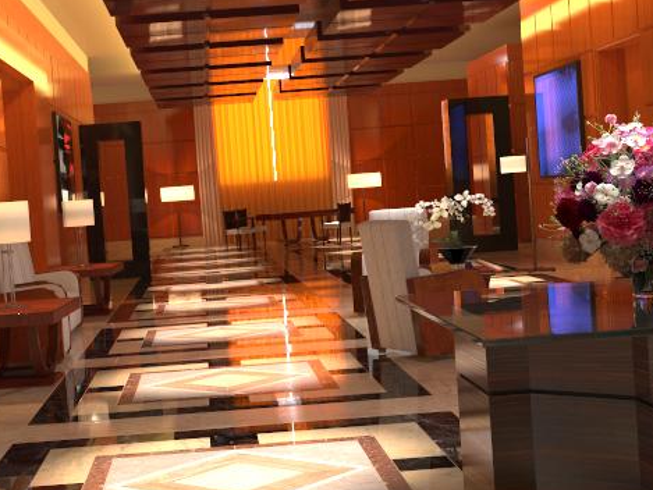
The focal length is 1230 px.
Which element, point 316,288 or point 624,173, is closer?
point 624,173

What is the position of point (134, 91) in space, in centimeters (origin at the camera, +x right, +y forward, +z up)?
(-486, 3089, 389)

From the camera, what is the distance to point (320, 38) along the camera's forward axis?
17383 mm

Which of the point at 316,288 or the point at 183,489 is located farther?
the point at 316,288

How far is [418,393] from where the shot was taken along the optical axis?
23.4 ft

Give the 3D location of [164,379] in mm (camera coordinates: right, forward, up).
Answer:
(-1092, 8285, -908)

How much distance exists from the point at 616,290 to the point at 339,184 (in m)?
26.6

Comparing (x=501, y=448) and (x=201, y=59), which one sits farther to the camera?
(x=201, y=59)

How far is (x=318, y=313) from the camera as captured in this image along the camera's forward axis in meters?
12.0

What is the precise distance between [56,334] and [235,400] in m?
2.17

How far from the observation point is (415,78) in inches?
1244

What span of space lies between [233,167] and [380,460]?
2595 cm

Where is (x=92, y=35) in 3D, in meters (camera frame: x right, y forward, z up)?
(-4.10, 21.36, 3.68)

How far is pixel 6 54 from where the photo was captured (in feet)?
41.0

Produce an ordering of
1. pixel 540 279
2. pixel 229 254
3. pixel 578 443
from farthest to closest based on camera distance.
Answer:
pixel 229 254, pixel 540 279, pixel 578 443

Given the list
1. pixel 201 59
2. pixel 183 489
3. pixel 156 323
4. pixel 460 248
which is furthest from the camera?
pixel 201 59

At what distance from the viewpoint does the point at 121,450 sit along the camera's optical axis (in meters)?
5.99

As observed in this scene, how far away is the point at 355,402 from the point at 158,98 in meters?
18.7

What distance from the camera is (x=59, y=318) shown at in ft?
26.8

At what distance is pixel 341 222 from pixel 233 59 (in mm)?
7613

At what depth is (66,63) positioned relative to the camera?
65.8 feet

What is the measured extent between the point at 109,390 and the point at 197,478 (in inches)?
108

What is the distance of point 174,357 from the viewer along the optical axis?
9420 mm
